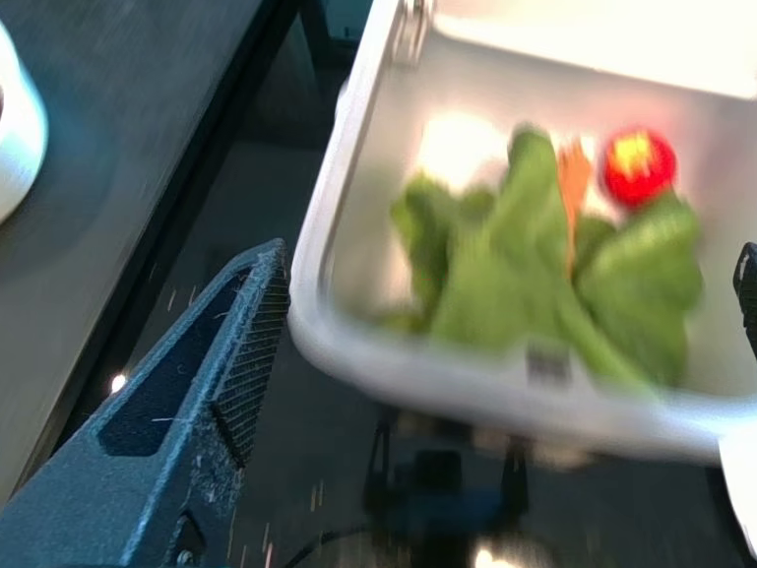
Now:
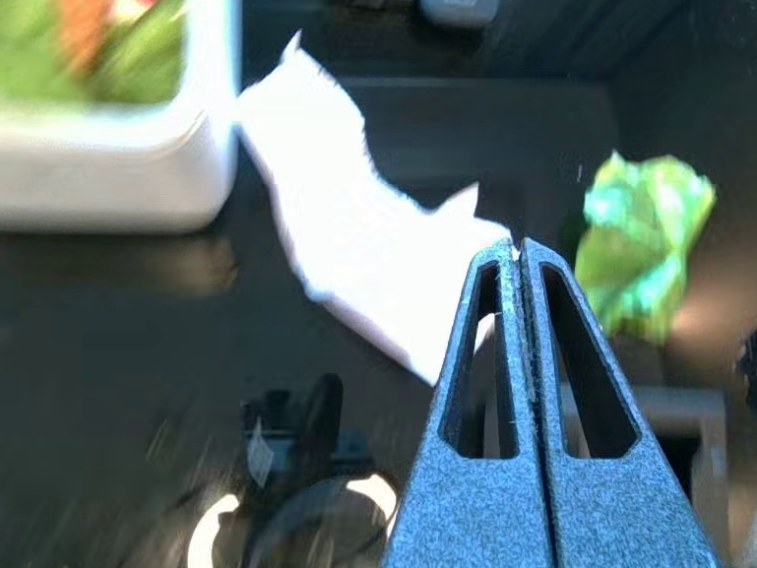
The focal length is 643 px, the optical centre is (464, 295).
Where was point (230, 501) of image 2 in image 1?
out of view
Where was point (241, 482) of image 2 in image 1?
out of view
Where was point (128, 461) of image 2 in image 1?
out of view
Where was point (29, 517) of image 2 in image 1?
out of view
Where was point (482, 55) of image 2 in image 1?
out of view
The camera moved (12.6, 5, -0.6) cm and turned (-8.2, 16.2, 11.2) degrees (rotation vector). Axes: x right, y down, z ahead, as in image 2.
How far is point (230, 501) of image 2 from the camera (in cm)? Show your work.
Same point in image 1: out of view, so can't triangulate
Estimated depth ≈ 28.8 cm
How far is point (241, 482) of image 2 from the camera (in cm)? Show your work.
Same point in image 1: out of view, so can't triangulate
Estimated depth ≈ 29.1 cm
